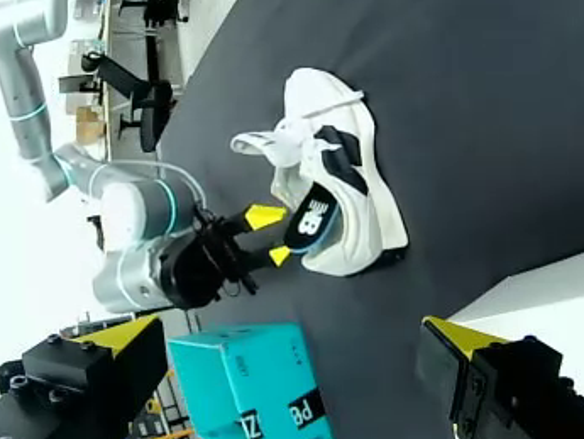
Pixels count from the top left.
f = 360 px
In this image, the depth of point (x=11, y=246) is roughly 100 inches.
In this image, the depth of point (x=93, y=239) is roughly 117 inches.
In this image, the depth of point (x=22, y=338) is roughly 94 inches.
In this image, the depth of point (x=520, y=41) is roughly 10 inches.
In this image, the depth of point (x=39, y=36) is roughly 19 inches.
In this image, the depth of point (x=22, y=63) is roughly 20 inches.
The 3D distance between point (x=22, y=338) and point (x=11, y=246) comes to 33 inches.
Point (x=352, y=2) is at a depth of 17 inches.
